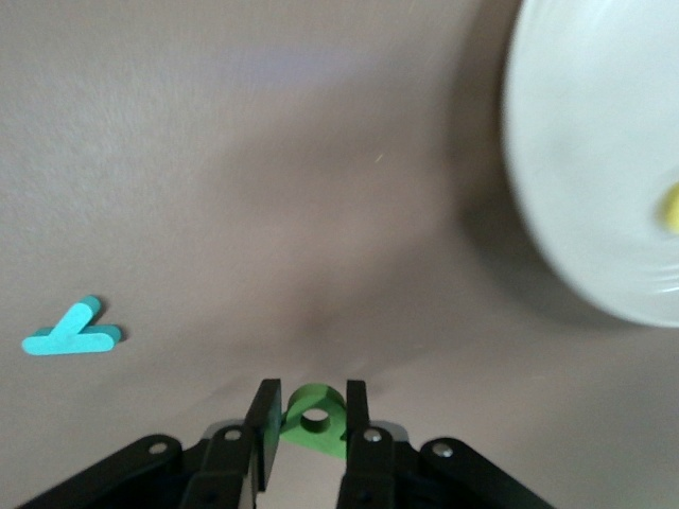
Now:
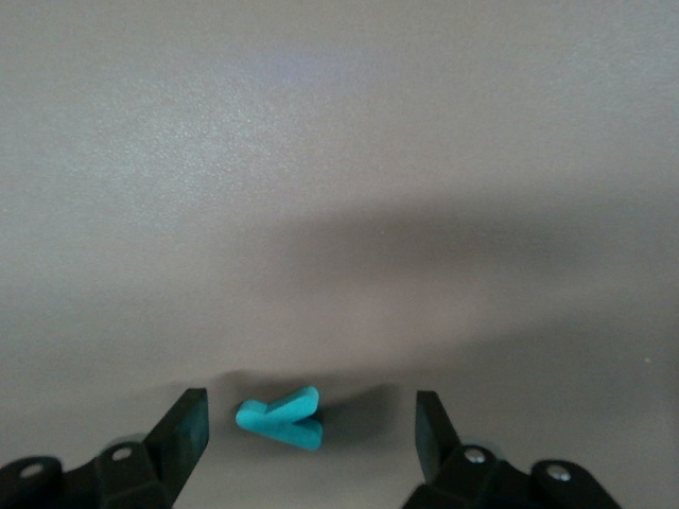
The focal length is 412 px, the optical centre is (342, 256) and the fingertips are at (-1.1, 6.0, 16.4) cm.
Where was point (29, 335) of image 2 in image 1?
out of view
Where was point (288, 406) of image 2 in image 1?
[66, 319]
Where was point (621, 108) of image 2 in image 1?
out of view
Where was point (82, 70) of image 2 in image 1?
out of view
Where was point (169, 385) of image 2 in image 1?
out of view
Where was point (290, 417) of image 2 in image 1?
[74, 328]
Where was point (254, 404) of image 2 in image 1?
[39, 330]
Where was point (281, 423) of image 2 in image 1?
[69, 337]
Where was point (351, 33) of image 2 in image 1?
out of view
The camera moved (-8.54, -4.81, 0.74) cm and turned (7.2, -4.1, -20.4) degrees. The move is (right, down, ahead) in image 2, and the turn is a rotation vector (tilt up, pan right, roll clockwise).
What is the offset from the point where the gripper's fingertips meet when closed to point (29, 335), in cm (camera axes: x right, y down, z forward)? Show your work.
Same point in image 1: out of view, so can't triangulate
Estimated depth ~ 16.9 cm
Right of the camera ~ -13.0 cm
Down from the camera ~ 3.3 cm
From the fingertips = (right, down, depth) - fingertips = (-13.0, 3.3, 16.9) - (-1.1, 6.0, 16.4) = (-11.9, -2.7, 0.5) cm
Between the fingers? no
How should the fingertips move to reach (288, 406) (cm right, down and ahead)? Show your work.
Same point in image 1: (66, 319)
Lens distortion: small
Corrected for the turn = (66, 319) rotated by (-7.2, 4.1, 20.4) degrees = (90, 275)
Parallax in x = 90 - 288 = -198 px
Pixels from centre = 90 - 342 = -252 px
Depth = (focal length * move right - pixels from centre * move ahead) / parallax = (412 * (-8.54) - (-252) * 0.74) / (-198) = (-3518.48 - (-186.48)) / (-198) = -3332 / (-198) = 16.8 cm
Right of the camera = (x - centre x) * depth / focal length = (288 - 342) * 16.8 / 412 = -2.2 cm
Down from the camera = (y - centre y) * depth / focal length = (406 - 256) * 16.8 / 412 = 6.1 cm
From the fingertips = (right, down, depth) - fingertips = (-2.2, 6.1, 16.8) - (-1.1, 6.0, 16.4) = (-1.1, 0.1, 0.4) cm
Between the fingers? yes
